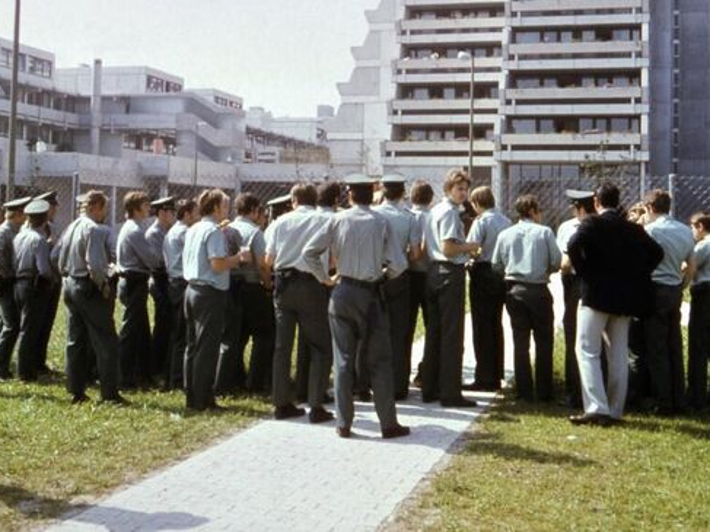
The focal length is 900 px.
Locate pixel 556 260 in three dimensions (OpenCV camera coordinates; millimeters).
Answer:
(1927, -56, 8705)

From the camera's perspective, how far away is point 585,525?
5.21m

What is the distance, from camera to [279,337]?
25.7ft

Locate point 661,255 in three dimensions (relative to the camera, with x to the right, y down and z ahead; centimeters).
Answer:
(261, -9, 776)

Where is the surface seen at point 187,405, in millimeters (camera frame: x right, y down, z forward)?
(-1531, 1278, 8229)

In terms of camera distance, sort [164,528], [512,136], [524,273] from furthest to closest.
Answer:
[512,136], [524,273], [164,528]

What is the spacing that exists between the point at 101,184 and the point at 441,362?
41.8 meters

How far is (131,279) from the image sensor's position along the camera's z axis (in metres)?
9.26

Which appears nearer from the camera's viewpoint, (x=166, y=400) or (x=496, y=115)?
(x=166, y=400)

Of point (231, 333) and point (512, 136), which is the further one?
point (512, 136)

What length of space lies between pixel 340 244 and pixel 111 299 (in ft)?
8.18

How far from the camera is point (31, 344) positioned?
968 cm

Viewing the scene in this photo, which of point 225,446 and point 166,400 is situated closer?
point 225,446

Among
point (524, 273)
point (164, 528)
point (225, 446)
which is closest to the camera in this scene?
point (164, 528)

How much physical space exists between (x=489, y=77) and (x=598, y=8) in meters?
10.4

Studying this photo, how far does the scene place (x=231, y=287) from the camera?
29.6 ft

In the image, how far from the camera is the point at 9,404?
8320 millimetres

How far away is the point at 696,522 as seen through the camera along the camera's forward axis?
17.5ft

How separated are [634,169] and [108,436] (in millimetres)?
66268

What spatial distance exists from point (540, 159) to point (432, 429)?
65.3 m

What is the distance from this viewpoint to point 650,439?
733cm

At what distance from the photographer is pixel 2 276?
973 cm

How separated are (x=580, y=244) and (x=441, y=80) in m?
71.4
